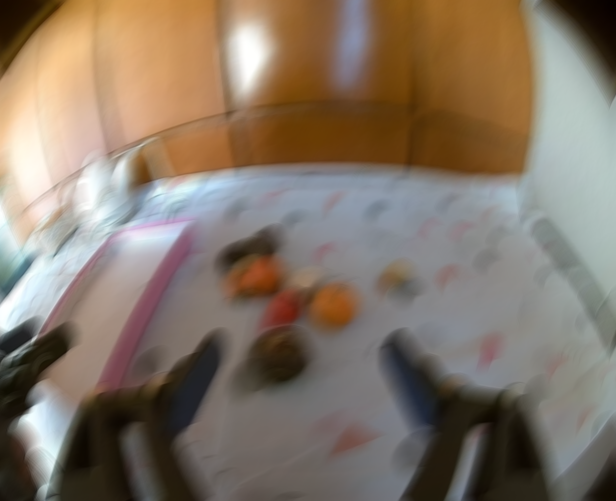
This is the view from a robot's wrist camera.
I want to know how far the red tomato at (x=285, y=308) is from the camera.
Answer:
about 21.1 centimeters
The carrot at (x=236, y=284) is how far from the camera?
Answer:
about 24.0 centimeters
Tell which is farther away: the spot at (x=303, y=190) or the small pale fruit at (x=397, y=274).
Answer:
the spot at (x=303, y=190)
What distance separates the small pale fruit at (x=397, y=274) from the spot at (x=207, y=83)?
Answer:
about 51.2 centimeters
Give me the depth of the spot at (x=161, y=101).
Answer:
about 37.0 centimeters
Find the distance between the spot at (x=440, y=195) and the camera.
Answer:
about 41.0 centimeters
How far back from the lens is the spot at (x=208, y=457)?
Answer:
about 12.2 centimeters
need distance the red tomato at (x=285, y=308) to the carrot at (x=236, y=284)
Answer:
about 6.4 centimeters
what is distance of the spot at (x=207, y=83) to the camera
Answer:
about 35.7 centimeters
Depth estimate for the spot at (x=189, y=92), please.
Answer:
about 36.5 centimeters
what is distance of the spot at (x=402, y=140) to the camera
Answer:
about 42.4 centimeters
